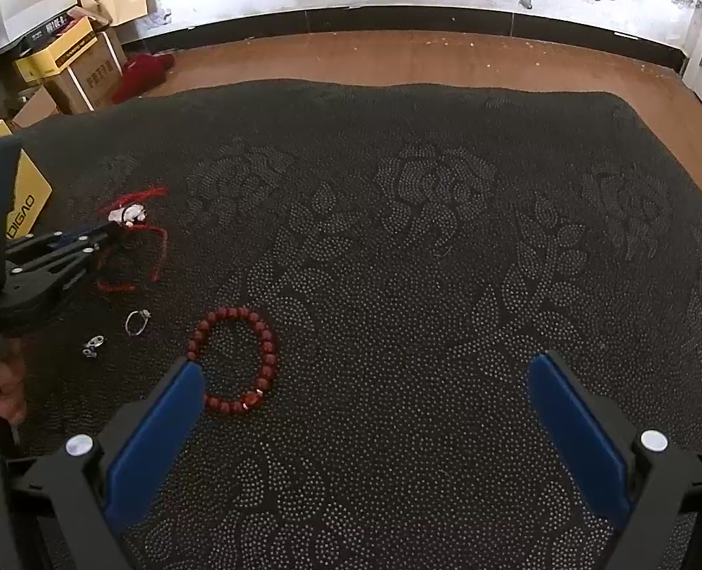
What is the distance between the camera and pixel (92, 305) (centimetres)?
26.2cm.
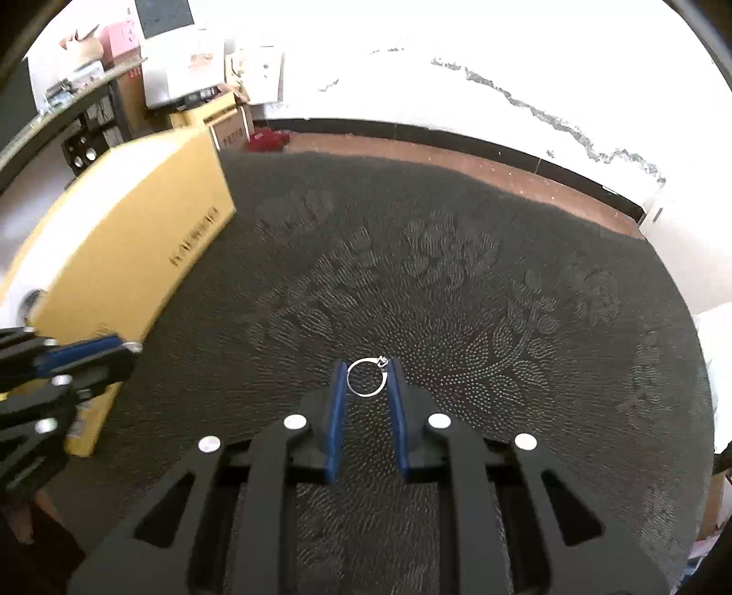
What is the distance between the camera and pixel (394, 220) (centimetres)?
26.6cm.
